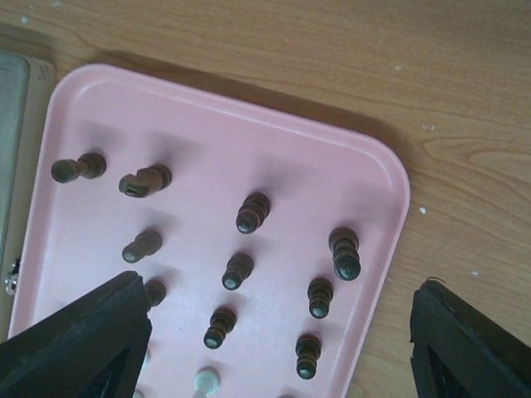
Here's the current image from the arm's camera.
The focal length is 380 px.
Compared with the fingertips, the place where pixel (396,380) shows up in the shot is lower.
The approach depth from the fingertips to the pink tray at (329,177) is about 12.8 cm.
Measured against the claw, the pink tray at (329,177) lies right.
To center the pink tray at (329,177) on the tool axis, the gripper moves 2.6 cm right and 3.3 cm down.
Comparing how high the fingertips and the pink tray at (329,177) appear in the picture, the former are lower.
